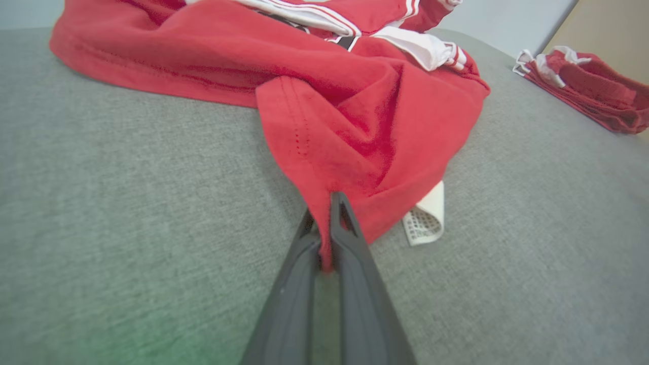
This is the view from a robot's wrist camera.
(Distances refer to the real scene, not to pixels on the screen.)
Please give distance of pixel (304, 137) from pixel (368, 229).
5.0 cm.
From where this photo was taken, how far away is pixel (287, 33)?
15.2 cm.
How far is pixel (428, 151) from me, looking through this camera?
13.6 cm.
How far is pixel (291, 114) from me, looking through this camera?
11.5 cm.
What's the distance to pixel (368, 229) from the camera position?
10.3 cm.
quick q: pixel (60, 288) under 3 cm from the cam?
No.
